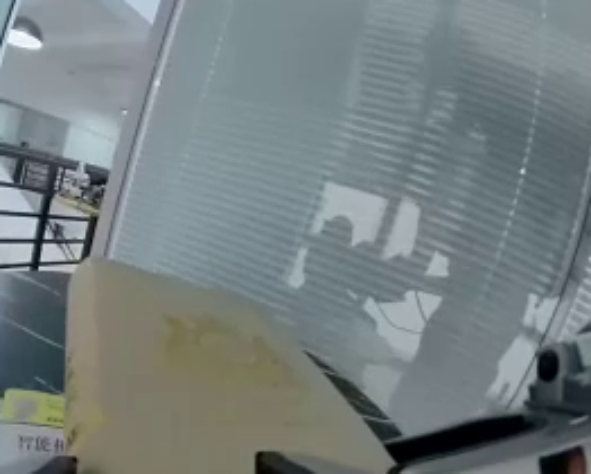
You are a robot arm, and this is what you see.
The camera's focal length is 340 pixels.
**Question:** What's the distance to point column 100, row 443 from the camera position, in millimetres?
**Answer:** 76 millimetres

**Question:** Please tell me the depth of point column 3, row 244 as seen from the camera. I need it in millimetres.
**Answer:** 1565 millimetres

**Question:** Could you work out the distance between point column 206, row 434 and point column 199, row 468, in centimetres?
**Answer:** 1.3 centimetres

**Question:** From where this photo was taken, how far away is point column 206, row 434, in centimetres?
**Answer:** 10.0 centimetres

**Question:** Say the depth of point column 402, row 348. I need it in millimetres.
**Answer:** 801 millimetres

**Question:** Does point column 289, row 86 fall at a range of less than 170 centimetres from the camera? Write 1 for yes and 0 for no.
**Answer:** 1

